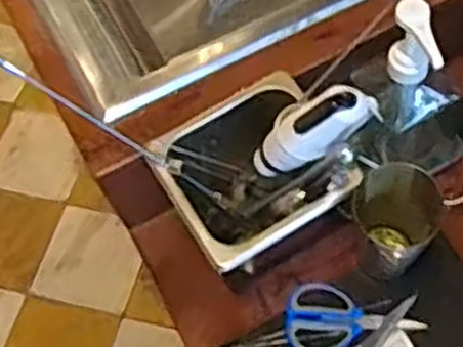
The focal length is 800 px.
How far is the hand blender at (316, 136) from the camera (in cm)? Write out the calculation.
Opposite edges: (253, 163), (377, 103)
Actual size: about 14.0 cm
Size in pixels = sqrt((377 - 253)^2 + (163 - 103)^2) = 138 px
Depth = focal length * actual size / size in pixels = 800 * 14.0 / 138 = 81.2 cm
